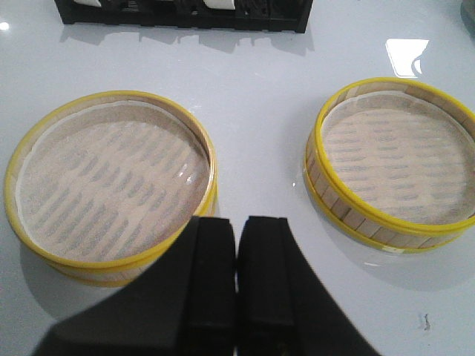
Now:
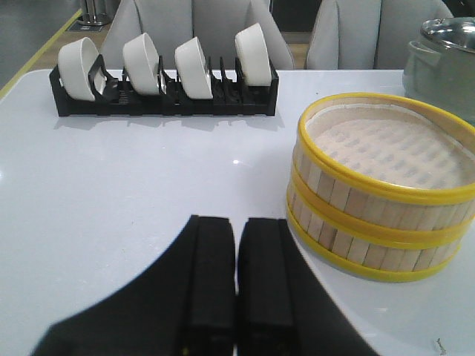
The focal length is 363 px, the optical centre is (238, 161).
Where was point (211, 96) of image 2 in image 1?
[233, 7]
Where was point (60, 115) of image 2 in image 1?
[65, 22]
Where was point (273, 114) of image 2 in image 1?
[303, 31]
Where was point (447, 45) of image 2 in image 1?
out of view
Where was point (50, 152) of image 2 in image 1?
[59, 75]
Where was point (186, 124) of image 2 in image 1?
[204, 41]
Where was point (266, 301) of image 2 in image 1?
on the gripper
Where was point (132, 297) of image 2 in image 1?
on the gripper
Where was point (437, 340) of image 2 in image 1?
[425, 315]
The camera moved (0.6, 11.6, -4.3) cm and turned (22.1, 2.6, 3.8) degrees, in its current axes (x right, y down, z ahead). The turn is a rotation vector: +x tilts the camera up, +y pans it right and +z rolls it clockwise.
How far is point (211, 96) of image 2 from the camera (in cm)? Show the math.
In image 1: (233, 7)
Lens distortion: small
With the camera's turn undone = (233, 7) rotated by (-22.1, -2.6, -3.8) degrees = (212, 156)
Shift in y = 156 - 96 = 60 px
Pixels from centre = 156 - 161 = -5 px
Depth = (focal length · move down - pixels from centre · move ahead) / shift = (363 · 11.6 - (-5) · (-4.3)) / 60 = (4210.8 - 21.5) / 60 = 4189.3 / 60 = 69.8 cm
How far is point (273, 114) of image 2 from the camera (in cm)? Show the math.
In image 1: (303, 31)
Lens distortion: small
With the camera's turn undone = (303, 31) rotated by (-22.1, -2.6, -3.8) degrees = (279, 173)
Shift in y = 173 - 114 = 59 px
Pixels from centre = 173 - 161 = 12 px
Depth = (focal length · move down - pixels from centre · move ahead) / shift = (363 · 11.6 - 12 · (-4.3)) / 59 = (4210.8 - (-51.6)) / 59 = 4262.4 / 59 = 72.2 cm
